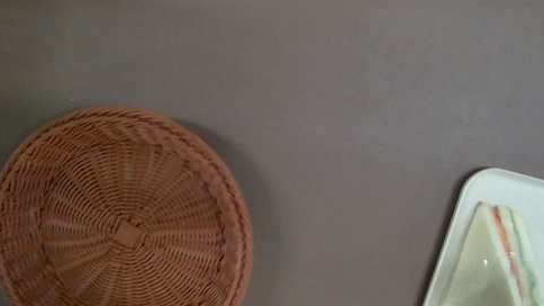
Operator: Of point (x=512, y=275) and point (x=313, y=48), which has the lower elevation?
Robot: It's point (x=313, y=48).
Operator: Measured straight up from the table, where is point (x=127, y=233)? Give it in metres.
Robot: It's 0.016 meters up.
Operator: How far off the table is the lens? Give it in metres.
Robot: The camera is at 0.496 meters.
